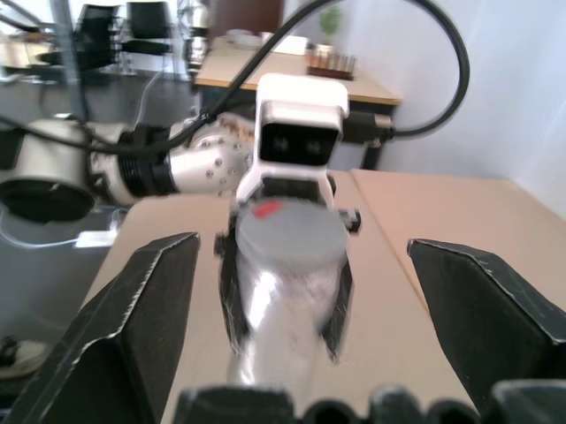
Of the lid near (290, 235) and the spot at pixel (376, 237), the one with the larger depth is the spot at pixel (376, 237).
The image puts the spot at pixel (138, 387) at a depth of 6 cm.
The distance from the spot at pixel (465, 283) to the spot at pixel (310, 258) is 7 cm.
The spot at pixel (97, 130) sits 28 cm from the camera.
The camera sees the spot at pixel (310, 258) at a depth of 14 cm.
